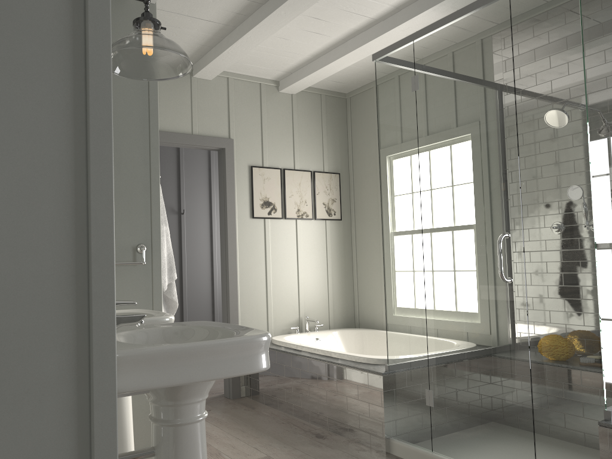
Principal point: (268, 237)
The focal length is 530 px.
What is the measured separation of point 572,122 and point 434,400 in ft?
4.99

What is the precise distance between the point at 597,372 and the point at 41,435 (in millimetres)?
2041

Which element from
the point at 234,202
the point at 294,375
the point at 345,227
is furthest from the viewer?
the point at 345,227

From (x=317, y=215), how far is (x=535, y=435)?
2.94 m

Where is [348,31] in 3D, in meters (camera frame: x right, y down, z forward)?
(0.58, -1.50, 3.84)

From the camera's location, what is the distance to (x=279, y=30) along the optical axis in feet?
12.5

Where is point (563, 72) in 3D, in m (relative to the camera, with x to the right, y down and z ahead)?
(1.23, -0.69, 2.21)

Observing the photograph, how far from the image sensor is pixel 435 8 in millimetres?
3318

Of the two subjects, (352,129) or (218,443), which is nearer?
(218,443)

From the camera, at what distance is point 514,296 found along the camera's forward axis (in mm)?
2401

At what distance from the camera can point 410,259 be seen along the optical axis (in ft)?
9.64

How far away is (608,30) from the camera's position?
88.8 inches

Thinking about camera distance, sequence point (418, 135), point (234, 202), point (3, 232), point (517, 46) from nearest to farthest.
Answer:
point (3, 232), point (517, 46), point (418, 135), point (234, 202)

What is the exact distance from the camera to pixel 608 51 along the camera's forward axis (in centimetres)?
224

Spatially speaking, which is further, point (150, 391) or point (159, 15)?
point (159, 15)

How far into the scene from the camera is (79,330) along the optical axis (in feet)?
3.77

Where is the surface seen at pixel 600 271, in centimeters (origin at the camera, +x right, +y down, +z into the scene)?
(132, 13, 210)

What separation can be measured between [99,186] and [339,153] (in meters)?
4.19

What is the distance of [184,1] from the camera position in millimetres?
3338

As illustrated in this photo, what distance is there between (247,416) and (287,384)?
37cm

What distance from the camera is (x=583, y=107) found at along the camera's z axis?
2.14m

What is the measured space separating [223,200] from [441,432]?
2536 mm

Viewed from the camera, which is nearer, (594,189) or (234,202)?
(594,189)
